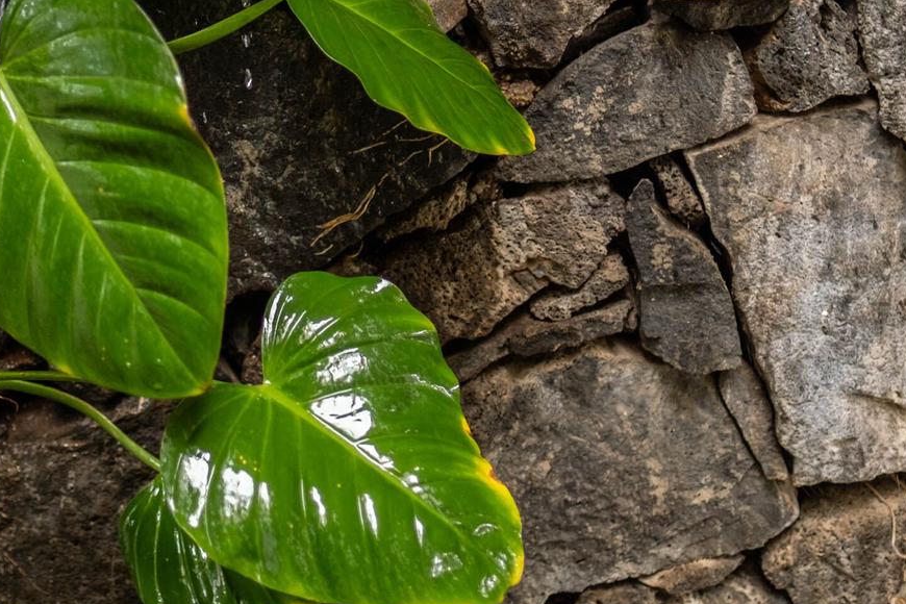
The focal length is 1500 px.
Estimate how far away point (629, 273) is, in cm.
101.5
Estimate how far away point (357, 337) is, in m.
0.810
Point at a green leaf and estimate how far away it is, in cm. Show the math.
Position in the image: (66, 189)
Endpoints: (3, 18), (170, 393)
Span in pixels = √((170 − 3)² + (393 − 18)²) = 411 px
Real span ≈ 19.4 cm
Depth = focal length × real span ÷ span in pixels = 1500 × 19.4 ÷ 411 = 70.8 cm
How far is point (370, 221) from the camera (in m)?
0.970
